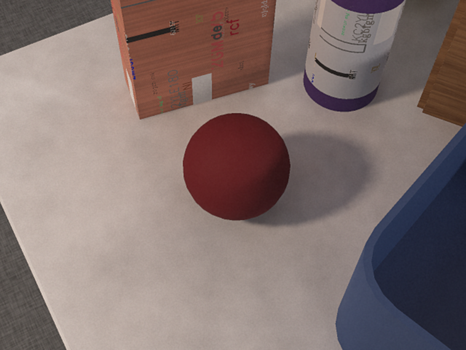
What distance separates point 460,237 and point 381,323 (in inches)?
5.14

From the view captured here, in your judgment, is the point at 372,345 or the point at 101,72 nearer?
the point at 372,345

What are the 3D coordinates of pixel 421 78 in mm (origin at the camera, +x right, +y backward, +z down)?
(142, -495, -72)

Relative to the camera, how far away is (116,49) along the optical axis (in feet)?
1.658

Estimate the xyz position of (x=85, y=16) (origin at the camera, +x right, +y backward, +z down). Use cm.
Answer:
(-35.2, -157.7, -37.8)

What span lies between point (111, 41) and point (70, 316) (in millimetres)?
220

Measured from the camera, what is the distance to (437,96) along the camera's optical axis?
18.07 inches

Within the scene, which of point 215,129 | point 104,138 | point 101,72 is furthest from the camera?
point 101,72

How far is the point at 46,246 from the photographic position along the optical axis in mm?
416

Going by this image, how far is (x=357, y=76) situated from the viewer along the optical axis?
444 mm

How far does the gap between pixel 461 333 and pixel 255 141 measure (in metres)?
0.166

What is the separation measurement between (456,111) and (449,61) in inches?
1.82

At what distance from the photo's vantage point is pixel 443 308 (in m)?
0.396

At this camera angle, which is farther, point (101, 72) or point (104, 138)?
point (101, 72)

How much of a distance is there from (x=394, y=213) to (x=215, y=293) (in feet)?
0.416

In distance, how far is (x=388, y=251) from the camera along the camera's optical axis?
405mm

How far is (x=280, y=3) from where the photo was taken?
53.5 cm

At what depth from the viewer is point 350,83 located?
0.450m

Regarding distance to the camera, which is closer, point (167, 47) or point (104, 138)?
point (167, 47)

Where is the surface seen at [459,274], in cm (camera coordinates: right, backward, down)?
(14.0, -40.8, 6.1)

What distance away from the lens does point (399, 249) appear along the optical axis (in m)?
0.416

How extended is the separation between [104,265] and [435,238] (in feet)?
0.688

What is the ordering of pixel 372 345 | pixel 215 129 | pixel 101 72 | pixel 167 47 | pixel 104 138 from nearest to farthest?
pixel 372 345 < pixel 215 129 < pixel 167 47 < pixel 104 138 < pixel 101 72
